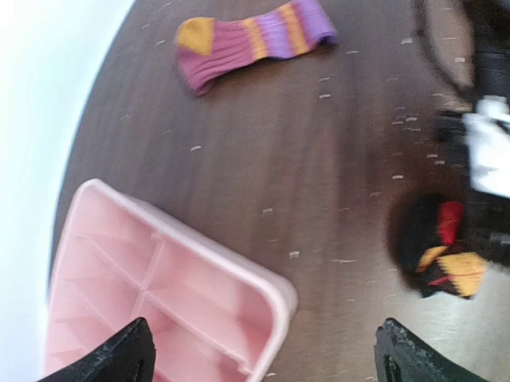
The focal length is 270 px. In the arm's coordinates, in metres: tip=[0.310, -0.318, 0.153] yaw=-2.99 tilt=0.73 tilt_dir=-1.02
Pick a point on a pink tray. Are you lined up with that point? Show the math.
Pink tray: at (218, 310)
Going straight down, the gripper lands at: (317, 294)
Offset right in the image ~ -0.088 m
Offset up in the image ~ -0.017 m
Image right, in the arm's axes = (cos(yaw), sin(yaw)) = (cos(-2.99), sin(-2.99)) = (-0.989, -0.151)
Image up, in the arm's axes = (-sin(yaw), cos(yaw)) = (0.151, -0.989)
Move = offset right * image right + offset up * image up = -0.088 * (-0.989, -0.151) + (-0.017) * (0.151, -0.989) = (0.084, 0.030) m
Target = tip + move = (0.310, -0.318) + (0.084, 0.030) = (0.394, -0.288) m
Distance to move = sqrt(0.084**2 + 0.030**2) = 0.089 m
Lined up (within 0.02 m)? 0.089 >= 0.02, so no
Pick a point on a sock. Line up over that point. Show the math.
Sock: at (213, 47)
Going straight down, the gripper lands at: (317, 294)
Offset right in the image ~ -0.097 m
Offset up in the image ~ 0.265 m
Image right, in the arm's axes = (cos(yaw), sin(yaw)) = (cos(-2.99), sin(-2.99)) = (-0.989, -0.151)
Image up, in the arm's axes = (-sin(yaw), cos(yaw)) = (0.151, -0.989)
Move = offset right * image right + offset up * image up = -0.097 * (-0.989, -0.151) + 0.265 * (0.151, -0.989) = (0.136, -0.247) m
Target = tip + move = (0.310, -0.318) + (0.136, -0.247) = (0.446, -0.565) m
Distance to move = sqrt(0.136**2 + (-0.247)**2) = 0.282 m
Lined up already (within 0.02 m)? 0.282 >= 0.02, so no
